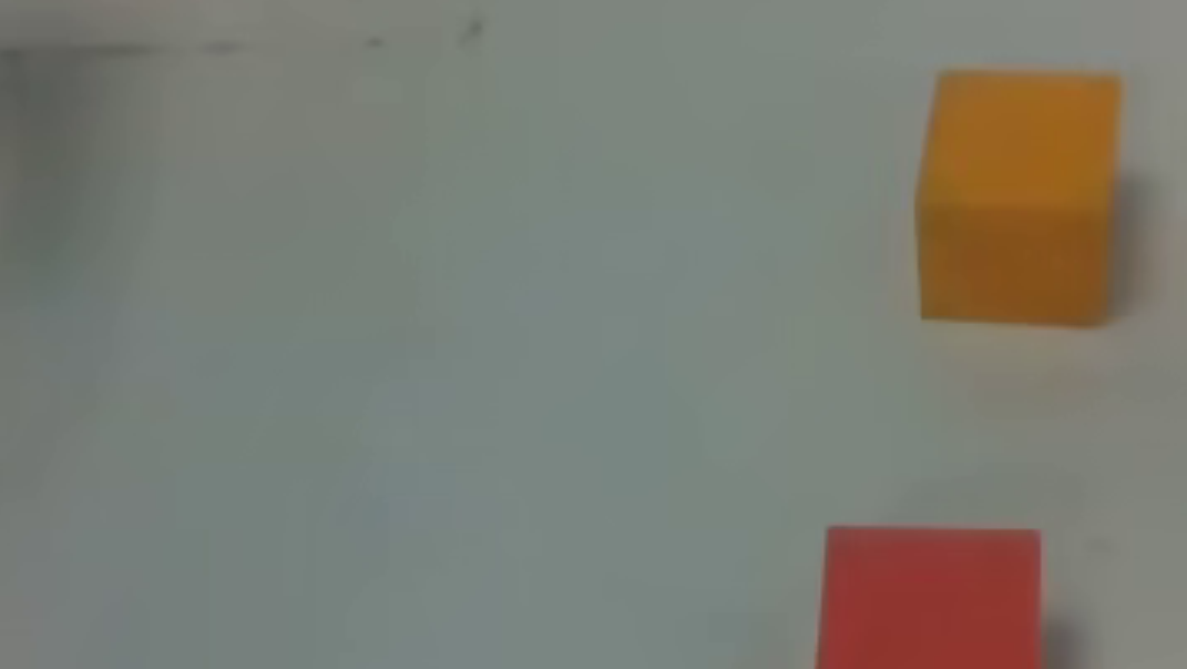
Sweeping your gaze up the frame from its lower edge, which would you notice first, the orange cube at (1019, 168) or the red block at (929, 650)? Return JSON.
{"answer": "the red block"}
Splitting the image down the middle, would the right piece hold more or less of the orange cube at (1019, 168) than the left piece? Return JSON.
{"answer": "more"}
